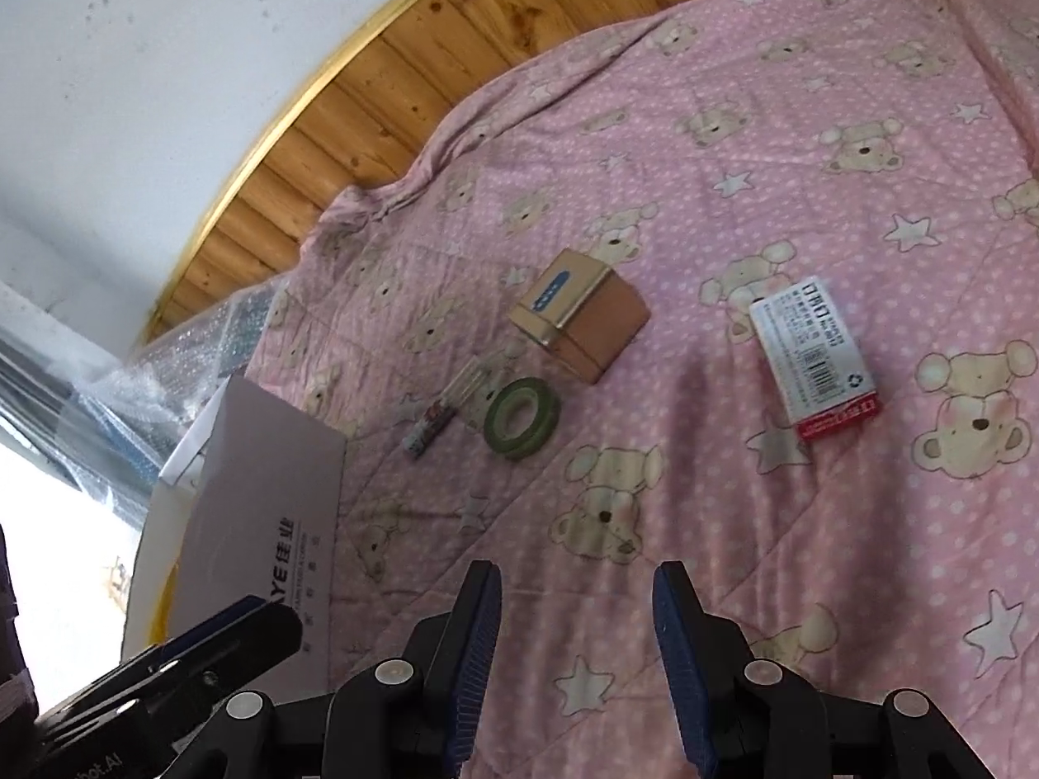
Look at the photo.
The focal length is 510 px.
To place the wooden headboard seen at (362, 140) at the green tape roll, which direction across the image would it travel, left or right? right
Is the box seen at (578, 312) too wide relative to a 3 inches gripper opening? no
versus the box seen at (578, 312), is the wooden headboard seen at (362, 140) farther or closer in camera depth? farther
Getting the wooden headboard seen at (362, 140) to the box seen at (578, 312) means moving it which way on screen, right or left? right
To bring the box seen at (578, 312) over to the wooden headboard seen at (362, 140), does the robot need to move it down or up in the image? up
Which is it for the green tape roll to reach the wooden headboard seen at (362, 140): farther from the camera, or closer to it? farther
Where is the green tape roll vertically in the frame compared to the wooden headboard seen at (362, 140), up or down? down
